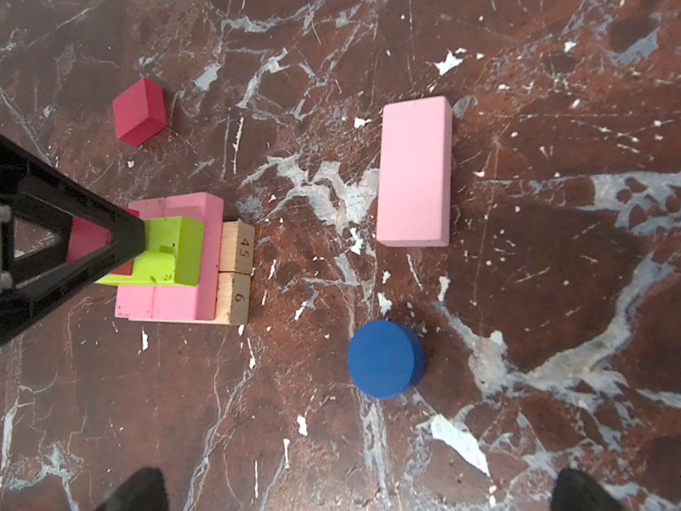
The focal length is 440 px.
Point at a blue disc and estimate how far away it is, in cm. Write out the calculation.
Position in the image: (385, 350)
Endpoints: (348, 370), (421, 347)
Apparent span = sqrt((421 - 348)**2 + (370 - 347)**2) = 77 px
Actual span ~ 3.2 cm
Distance from the camera = focal length * actual span / apparent span = 440 * 3.2 / 77 = 18.3 cm
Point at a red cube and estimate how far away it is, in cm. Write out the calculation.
Position in the image: (142, 103)
Endpoints: (115, 129), (163, 96)
Apparent span = sqrt((163 - 115)**2 + (129 - 96)**2) = 58 px
Actual span ~ 3.7 cm
Distance from the camera = focal length * actual span / apparent span = 440 * 3.7 / 58 = 28.1 cm
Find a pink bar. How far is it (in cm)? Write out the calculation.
Position in the image: (415, 177)
Endpoints: (413, 245), (416, 100)
Apparent span = sqrt((416 - 413)**2 + (245 - 100)**2) = 145 px
Actual span ~ 6.2 cm
Distance from the camera = focal length * actual span / apparent span = 440 * 6.2 / 145 = 18.8 cm
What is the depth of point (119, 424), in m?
0.262
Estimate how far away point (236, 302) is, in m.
0.227
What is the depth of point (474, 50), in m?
0.206
